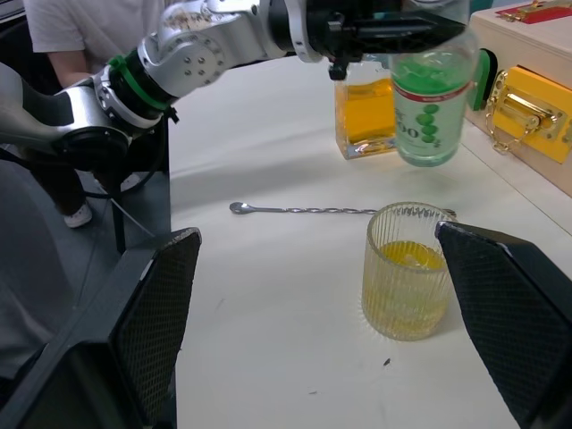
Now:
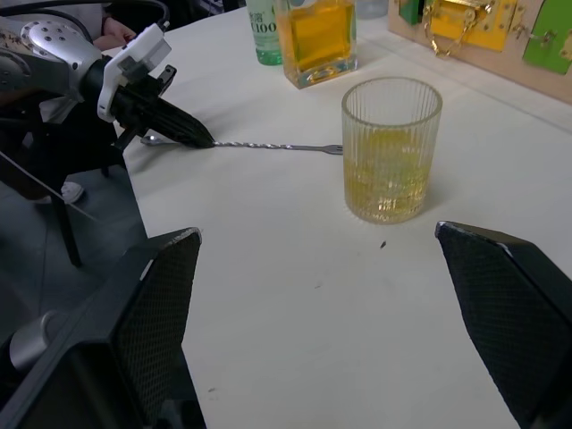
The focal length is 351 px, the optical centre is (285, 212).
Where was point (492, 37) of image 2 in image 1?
[553, 147]
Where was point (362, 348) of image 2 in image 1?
out of view
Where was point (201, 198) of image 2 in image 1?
[228, 263]
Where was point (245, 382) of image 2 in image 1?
out of view
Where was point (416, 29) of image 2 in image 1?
[478, 115]
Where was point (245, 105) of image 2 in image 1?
[290, 167]
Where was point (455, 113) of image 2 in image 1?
[497, 221]
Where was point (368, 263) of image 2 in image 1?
[367, 379]
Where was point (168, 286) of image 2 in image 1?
on the gripper
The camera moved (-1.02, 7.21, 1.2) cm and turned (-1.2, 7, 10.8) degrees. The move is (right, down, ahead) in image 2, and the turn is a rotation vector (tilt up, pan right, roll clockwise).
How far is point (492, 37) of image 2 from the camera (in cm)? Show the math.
In image 1: (553, 147)
Lens distortion: too large to triangulate
Estimated depth ≈ 39.8 cm
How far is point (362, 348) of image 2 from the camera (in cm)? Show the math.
In image 1: out of view, so can't triangulate
Estimated depth ≈ 21.8 cm
